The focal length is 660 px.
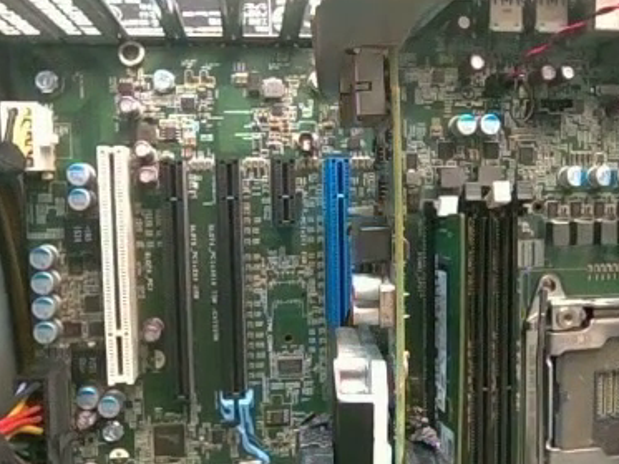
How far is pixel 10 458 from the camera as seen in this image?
0.202m

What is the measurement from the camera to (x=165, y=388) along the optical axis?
0.252 meters

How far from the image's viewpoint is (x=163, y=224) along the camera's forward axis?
9.66 inches

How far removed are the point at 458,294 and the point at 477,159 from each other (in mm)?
59

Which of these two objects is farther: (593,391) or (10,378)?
(593,391)

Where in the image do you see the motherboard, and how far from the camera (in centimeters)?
(277, 338), 25.6 centimeters

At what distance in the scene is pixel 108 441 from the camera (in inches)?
9.88

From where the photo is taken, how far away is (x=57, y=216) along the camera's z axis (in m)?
0.245

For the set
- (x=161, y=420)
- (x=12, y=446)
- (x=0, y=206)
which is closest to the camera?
(x=12, y=446)

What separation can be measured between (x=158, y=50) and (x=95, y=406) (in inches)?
5.33

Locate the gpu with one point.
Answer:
(365, 405)

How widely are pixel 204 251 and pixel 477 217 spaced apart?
10.6cm

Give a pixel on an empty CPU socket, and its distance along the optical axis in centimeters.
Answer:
(608, 388), 26.8 centimeters

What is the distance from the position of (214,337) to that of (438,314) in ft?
0.283

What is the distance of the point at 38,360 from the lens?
0.797 feet

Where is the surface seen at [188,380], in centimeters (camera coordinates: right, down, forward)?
(-4.6, 5.6, 24.8)

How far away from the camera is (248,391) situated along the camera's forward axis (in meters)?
0.254

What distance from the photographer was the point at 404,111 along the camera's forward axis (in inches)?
10.05

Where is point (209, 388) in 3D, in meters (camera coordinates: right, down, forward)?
(-0.038, 0.061, 0.254)
